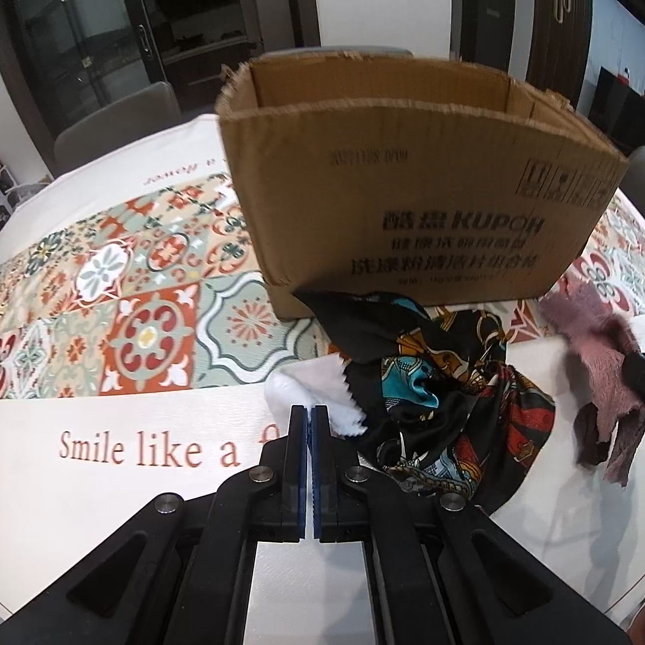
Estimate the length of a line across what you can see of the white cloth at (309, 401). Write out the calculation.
True size ≈ 4.7 cm
Edges: (269, 411), (350, 393)
Size in pixels = sqrt((350 - 269)^2 + (411 - 393)^2) = 83 px
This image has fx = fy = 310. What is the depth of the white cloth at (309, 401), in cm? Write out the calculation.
Depth = focal length * true size / size in pixels = 310 * 4.7 / 83 = 17.6 cm
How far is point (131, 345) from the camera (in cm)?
23.2
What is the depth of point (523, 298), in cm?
21.1
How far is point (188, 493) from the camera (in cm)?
17.1
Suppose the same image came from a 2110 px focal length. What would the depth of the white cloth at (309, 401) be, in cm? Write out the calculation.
Depth = focal length * true size / size in pixels = 2110 * 4.7 / 83 = 119.5 cm
